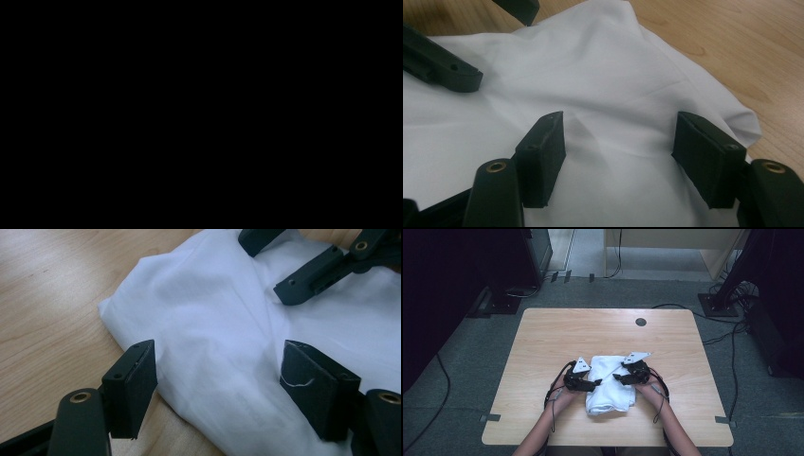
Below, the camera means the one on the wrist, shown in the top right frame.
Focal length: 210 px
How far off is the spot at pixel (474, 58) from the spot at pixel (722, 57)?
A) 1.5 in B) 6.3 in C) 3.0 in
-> B
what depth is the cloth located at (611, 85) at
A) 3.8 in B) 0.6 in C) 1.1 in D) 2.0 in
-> A
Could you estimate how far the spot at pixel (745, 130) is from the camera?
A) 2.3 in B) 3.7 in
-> B
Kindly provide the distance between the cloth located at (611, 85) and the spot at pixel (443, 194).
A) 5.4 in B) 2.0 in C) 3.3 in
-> C
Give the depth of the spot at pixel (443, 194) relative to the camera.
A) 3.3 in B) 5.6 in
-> A
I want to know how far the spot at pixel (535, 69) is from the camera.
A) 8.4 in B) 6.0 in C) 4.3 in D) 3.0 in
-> C
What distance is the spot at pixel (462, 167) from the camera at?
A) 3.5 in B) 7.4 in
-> A
